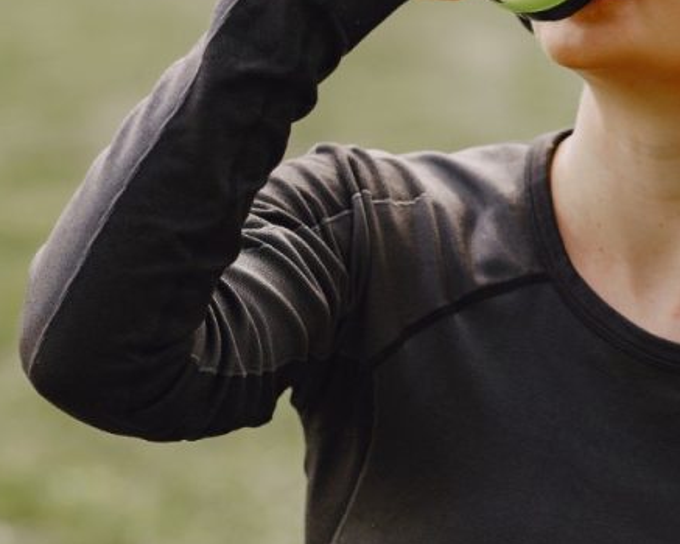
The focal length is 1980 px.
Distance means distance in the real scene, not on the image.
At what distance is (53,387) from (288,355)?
24 centimetres

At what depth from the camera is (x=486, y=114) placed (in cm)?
690

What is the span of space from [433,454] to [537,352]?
14 centimetres

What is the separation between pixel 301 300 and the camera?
70.5 inches

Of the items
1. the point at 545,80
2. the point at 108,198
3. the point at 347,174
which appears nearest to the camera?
the point at 108,198

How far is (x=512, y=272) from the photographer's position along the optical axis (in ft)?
6.14

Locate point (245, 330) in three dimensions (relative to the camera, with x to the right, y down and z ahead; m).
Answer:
(-0.08, 0.05, 1.73)

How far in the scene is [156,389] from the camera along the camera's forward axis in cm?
166

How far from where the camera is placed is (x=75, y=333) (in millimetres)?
1615

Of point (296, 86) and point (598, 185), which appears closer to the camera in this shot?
point (296, 86)

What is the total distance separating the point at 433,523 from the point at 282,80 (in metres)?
0.47

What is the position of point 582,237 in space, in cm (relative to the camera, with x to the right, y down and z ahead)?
(23, -3, 191)

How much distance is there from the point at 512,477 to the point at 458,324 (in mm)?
152

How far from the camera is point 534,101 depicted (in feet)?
23.2

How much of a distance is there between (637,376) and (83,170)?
183 inches

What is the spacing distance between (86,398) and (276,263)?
0.76 feet

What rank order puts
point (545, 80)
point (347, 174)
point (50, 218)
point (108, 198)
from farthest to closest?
point (545, 80)
point (50, 218)
point (347, 174)
point (108, 198)

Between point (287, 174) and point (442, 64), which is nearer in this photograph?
point (287, 174)

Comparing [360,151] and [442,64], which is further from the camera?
[442,64]

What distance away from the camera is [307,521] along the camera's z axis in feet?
6.56

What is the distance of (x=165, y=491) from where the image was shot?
4.62 meters

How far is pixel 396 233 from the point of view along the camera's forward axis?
6.17 feet

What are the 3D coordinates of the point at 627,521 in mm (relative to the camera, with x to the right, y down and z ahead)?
(265, 230, 1826)
